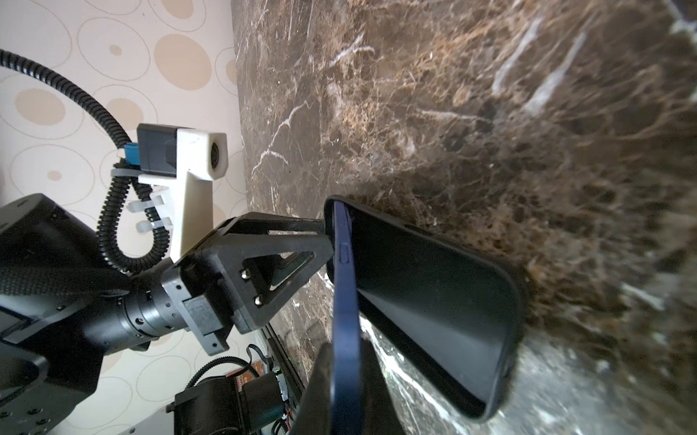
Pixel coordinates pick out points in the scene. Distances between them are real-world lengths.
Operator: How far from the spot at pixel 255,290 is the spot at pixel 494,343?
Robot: 14.5 cm.
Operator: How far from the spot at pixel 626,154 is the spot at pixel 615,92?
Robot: 1.7 cm.
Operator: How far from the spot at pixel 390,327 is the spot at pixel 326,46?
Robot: 20.9 cm.
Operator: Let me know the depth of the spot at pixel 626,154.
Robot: 6.9 cm.
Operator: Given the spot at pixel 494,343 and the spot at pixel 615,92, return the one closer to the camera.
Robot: The spot at pixel 615,92.
